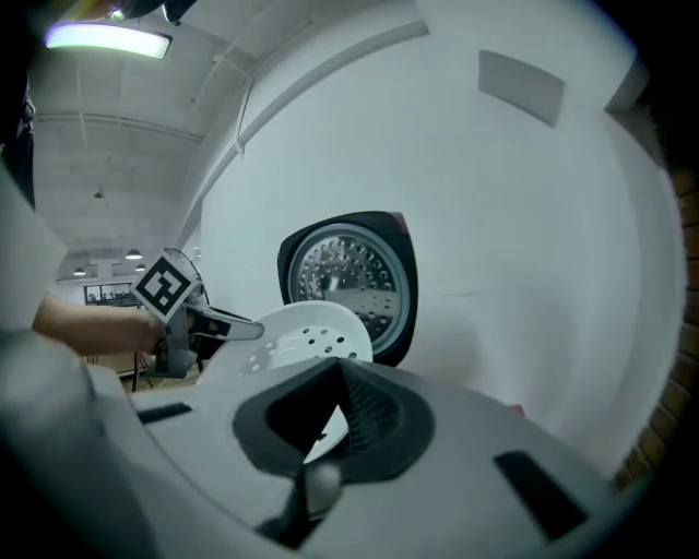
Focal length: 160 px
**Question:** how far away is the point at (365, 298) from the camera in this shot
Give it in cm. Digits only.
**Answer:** 25.7

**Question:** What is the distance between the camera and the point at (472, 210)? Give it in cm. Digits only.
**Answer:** 30.7

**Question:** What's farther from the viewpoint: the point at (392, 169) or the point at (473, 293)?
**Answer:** point at (392, 169)

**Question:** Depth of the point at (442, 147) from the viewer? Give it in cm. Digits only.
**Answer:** 31.9

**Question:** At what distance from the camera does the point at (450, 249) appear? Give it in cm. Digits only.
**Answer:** 34.2

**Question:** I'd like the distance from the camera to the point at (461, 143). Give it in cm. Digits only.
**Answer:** 29.2

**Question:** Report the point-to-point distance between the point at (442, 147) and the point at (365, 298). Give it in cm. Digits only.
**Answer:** 43.4

